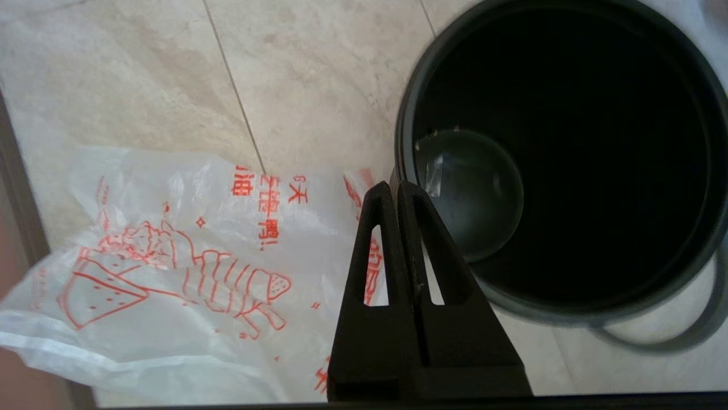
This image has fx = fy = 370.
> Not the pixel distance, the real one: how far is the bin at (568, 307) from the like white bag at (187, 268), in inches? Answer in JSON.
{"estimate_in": 14.6}
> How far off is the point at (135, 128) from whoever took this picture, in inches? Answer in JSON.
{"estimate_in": 20.3}
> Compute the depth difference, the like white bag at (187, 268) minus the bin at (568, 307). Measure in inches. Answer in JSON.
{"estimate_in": 6.4}
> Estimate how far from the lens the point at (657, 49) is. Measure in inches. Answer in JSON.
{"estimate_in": 10.8}
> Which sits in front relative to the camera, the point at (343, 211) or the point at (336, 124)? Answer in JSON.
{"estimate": "point at (343, 211)"}
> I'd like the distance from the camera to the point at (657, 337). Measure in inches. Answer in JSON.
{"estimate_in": 21.5}
